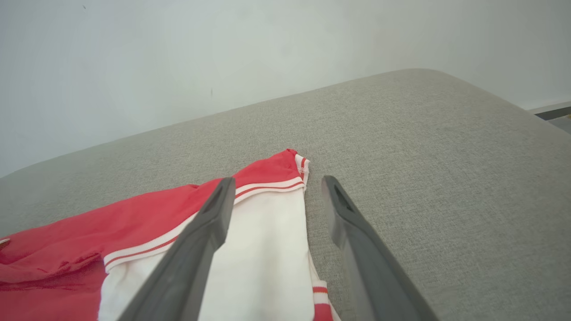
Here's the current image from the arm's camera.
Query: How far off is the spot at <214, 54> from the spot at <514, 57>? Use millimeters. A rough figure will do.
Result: 772 mm
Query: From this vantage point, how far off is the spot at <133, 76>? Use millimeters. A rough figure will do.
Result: 523 mm
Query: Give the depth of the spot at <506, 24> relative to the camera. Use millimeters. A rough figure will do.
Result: 495 mm
